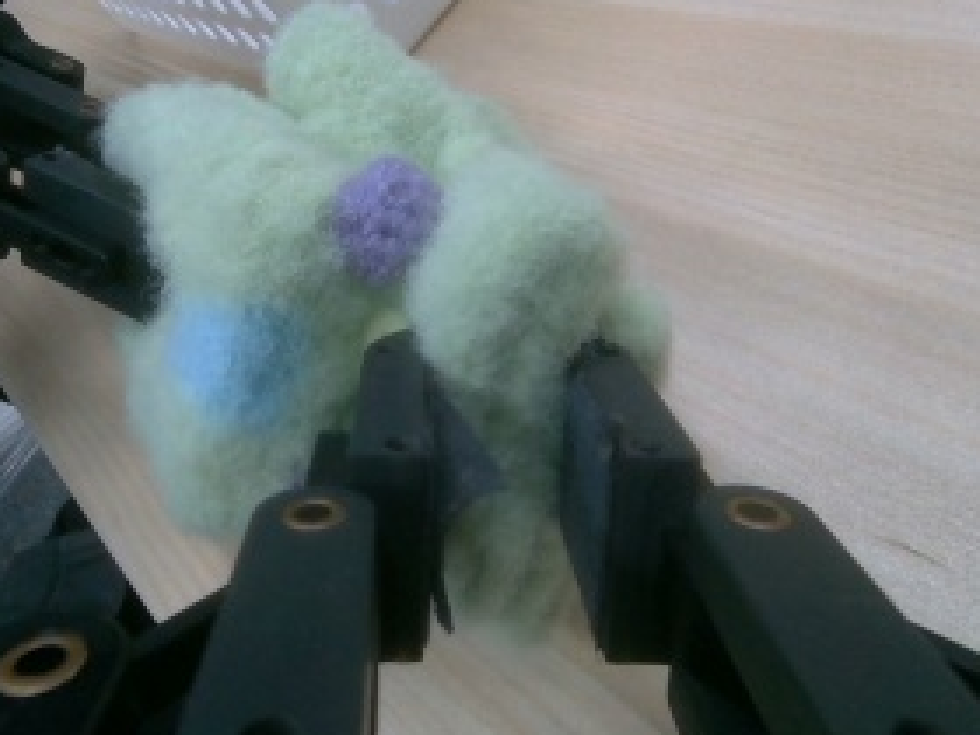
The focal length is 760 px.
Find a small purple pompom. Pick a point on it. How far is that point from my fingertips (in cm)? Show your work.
Where the fingertips would meet: pixel (478, 383), depth ≈ 11.2 cm
Small purple pompom: pixel (386, 215), depth ≈ 9.0 cm
Forward = object depth - fingertip depth = 9.0 - 11.2 = -2.2 cm
Right of the fingertips ≈ -1.3 cm
Down from the fingertips ≈ -2.1 cm
Straight-line distance = sqrt(forward^2 + right^2 + down^2) = sqrt((-2.2)^2 + (-1.3)^2 + (-2.1)^2) = 3.3 cm
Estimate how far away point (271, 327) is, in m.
0.101
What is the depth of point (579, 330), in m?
0.091
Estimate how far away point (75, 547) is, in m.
0.311
